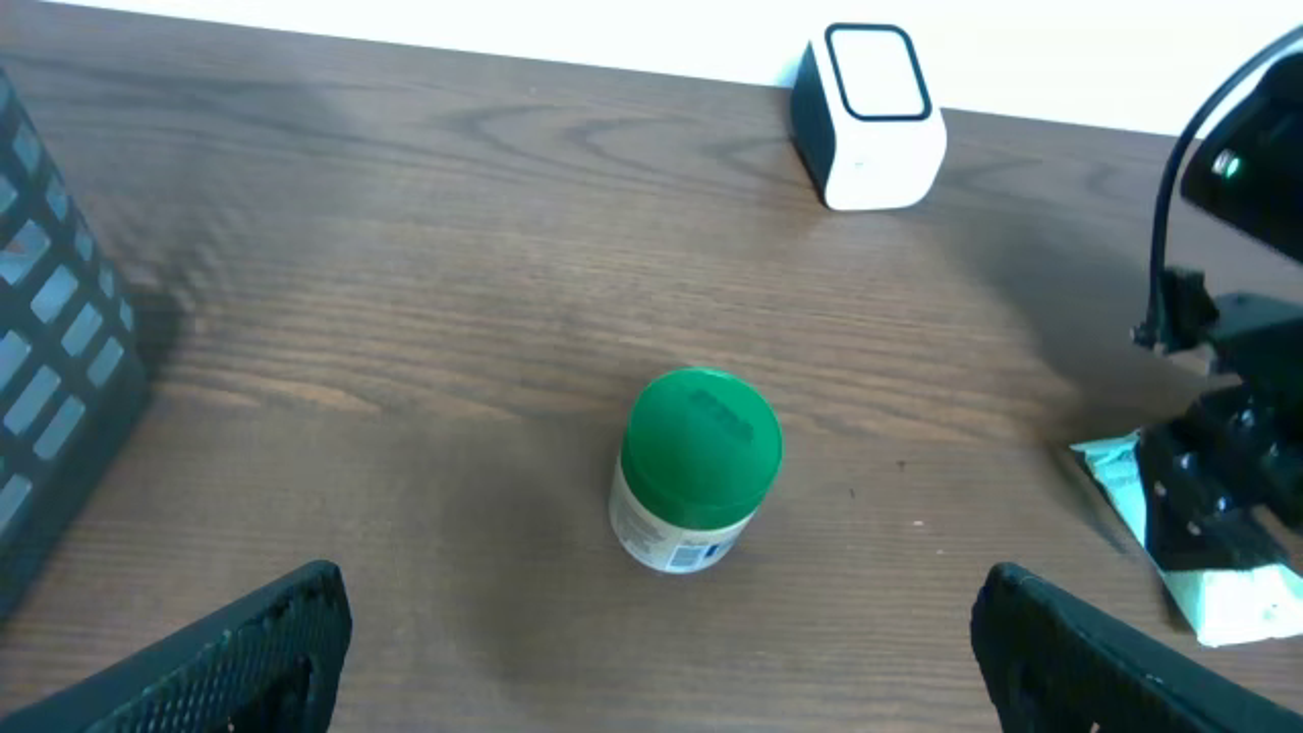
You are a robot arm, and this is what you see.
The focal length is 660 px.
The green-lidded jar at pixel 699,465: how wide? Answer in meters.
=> 0.060
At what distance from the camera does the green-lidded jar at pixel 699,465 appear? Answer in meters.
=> 0.265
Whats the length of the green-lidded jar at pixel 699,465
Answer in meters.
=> 0.097
